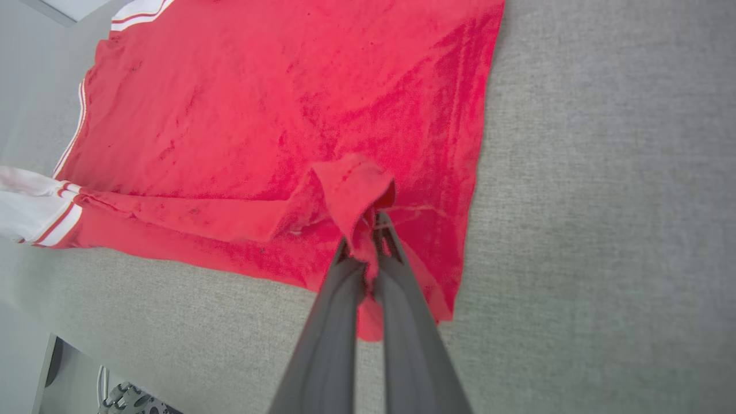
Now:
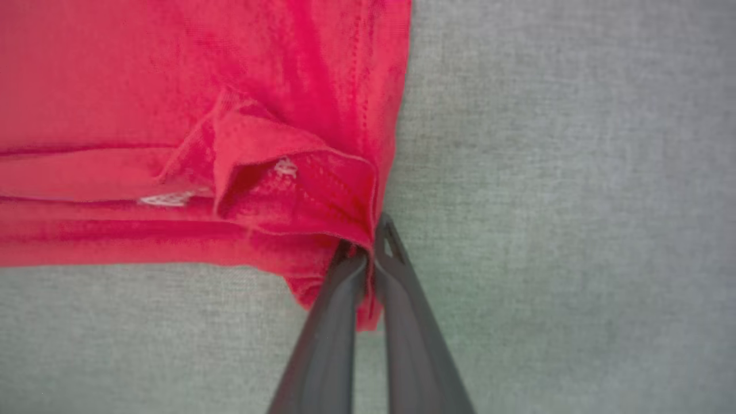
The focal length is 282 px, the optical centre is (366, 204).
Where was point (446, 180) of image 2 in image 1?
[516, 252]
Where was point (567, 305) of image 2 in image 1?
[639, 376]
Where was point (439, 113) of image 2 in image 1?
[509, 204]
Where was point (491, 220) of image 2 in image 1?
[556, 287]
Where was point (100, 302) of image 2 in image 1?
[267, 314]
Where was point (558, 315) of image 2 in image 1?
[631, 385]
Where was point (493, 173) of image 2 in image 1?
[555, 250]
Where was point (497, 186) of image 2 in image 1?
[559, 259]
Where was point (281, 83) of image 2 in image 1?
[401, 183]
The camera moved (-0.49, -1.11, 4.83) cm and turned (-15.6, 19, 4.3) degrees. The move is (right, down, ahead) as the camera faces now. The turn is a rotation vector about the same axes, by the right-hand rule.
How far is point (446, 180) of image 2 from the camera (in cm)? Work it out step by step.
In image 1: (516, 252)
Lens distortion: small
Corrected for the turn = (516, 252) rotated by (15.6, -19, -4.3) degrees = (410, 166)
Shift in x = 410 − 446 = -36 px
Pixels from centre = 410 − 366 = 44 px
Depth = (focal length × move right − pixels from centre × move ahead) ÷ shift = (282 × (-0.49) − 44 × 4.83) ÷ (-36) = (-138.18 − 212.52) ÷ (-36) = -350.7 ÷ (-36) = 9.7 cm
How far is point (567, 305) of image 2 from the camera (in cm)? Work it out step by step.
In image 1: (639, 376)
Lens distortion: too large to triangulate
Depth ≈ 10.7 cm
